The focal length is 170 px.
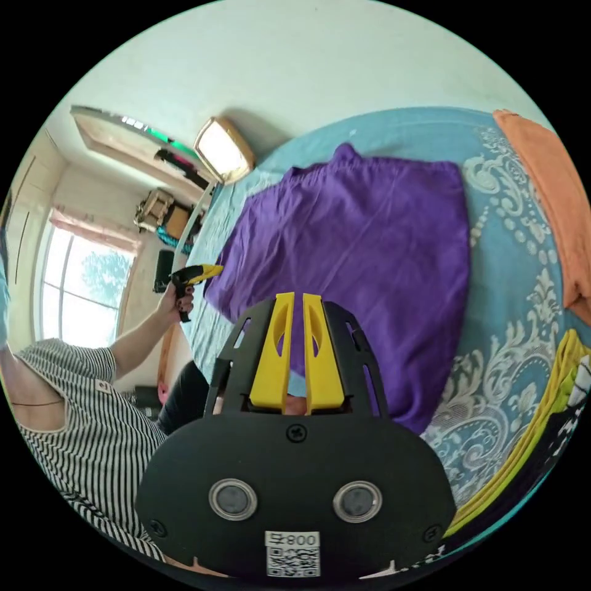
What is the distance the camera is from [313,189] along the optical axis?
0.38m

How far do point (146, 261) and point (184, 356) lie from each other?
1.94 meters

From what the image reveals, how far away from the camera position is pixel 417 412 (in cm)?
15.6

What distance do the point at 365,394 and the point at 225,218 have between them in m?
0.96

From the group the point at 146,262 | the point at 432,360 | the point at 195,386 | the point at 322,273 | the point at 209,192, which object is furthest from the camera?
the point at 146,262

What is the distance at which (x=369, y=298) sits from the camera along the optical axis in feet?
0.80

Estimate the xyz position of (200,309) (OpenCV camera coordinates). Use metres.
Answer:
(-0.418, 0.032, 0.670)

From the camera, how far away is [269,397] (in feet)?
0.20

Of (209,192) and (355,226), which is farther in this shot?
(209,192)

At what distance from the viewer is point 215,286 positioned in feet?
1.93

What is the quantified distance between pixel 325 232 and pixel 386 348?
24.6 cm

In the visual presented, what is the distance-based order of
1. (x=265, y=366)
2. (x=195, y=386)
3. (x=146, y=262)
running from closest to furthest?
(x=265, y=366) → (x=195, y=386) → (x=146, y=262)

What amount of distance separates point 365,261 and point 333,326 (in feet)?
0.69

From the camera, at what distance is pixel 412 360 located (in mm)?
180

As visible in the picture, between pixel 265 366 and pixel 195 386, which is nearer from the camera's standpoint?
pixel 265 366

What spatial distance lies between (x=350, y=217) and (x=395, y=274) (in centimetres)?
15.0

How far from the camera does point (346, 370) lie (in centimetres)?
7.1

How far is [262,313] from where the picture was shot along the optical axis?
10.0cm

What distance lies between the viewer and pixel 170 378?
114.67 inches

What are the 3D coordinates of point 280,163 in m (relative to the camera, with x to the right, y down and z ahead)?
(-0.072, -0.568, 0.573)

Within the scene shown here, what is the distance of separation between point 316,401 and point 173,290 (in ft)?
1.37

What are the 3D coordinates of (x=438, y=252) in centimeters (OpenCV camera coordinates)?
(19.8, -7.0, 18.9)

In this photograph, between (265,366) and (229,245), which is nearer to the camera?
(265,366)
